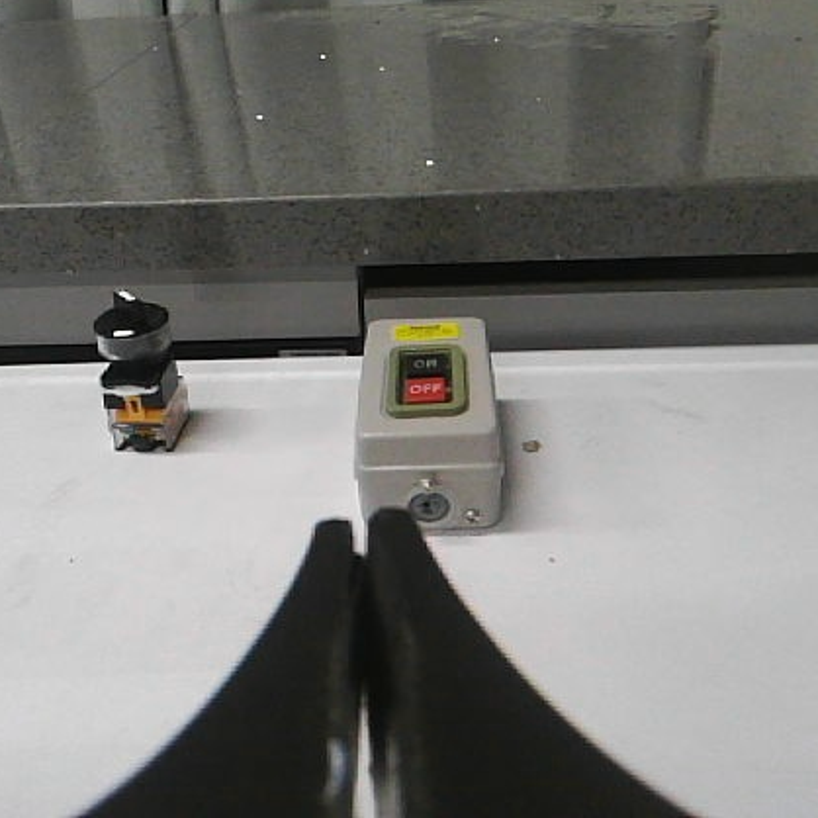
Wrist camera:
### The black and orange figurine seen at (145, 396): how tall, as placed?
Around 0.066 m.

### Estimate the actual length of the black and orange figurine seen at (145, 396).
Around 0.077 m.

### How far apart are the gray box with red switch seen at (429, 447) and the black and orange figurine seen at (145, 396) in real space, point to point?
Around 0.146 m.

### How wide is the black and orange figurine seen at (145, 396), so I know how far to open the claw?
Around 0.034 m.

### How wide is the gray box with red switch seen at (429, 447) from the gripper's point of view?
Around 0.056 m.

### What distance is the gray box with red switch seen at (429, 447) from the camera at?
Around 0.375 m.

